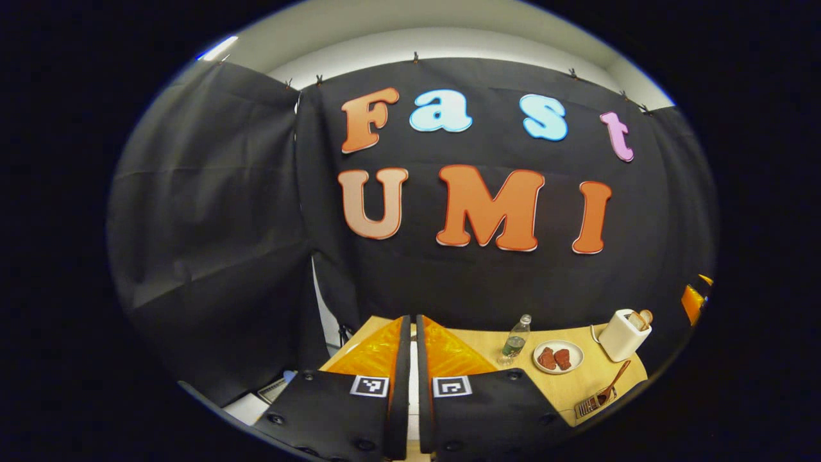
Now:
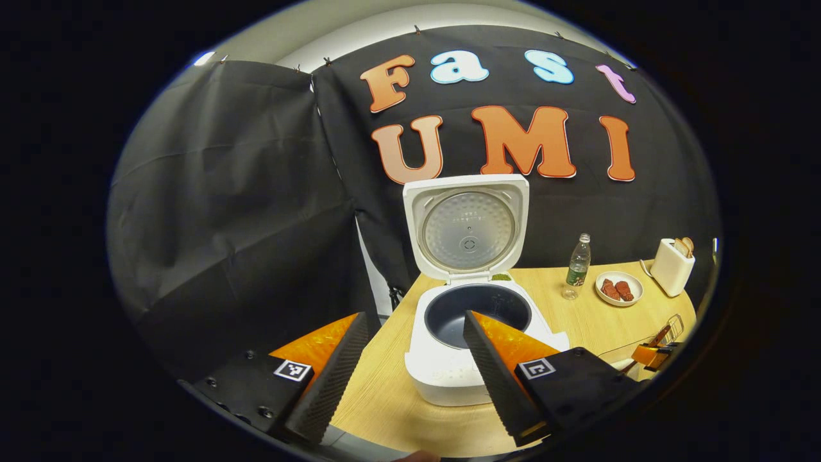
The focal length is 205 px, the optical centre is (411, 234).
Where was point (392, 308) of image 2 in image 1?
[340, 342]
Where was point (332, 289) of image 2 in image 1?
[280, 322]
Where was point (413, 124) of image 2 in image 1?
[379, 174]
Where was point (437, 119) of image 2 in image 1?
[403, 173]
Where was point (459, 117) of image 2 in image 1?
[426, 173]
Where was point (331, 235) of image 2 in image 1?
[284, 272]
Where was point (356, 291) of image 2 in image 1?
[305, 327]
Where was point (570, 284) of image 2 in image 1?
[505, 354]
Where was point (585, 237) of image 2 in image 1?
[526, 319]
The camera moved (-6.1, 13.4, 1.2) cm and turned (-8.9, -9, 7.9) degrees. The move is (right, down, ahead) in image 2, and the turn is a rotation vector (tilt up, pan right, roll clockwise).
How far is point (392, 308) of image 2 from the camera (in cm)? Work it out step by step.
Same point in image 1: (340, 342)
Lens distortion: too large to triangulate
Depth ≈ 136.6 cm
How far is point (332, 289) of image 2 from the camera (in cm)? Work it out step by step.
Same point in image 1: (280, 322)
Lens distortion: too large to triangulate
Depth ≈ 92.2 cm
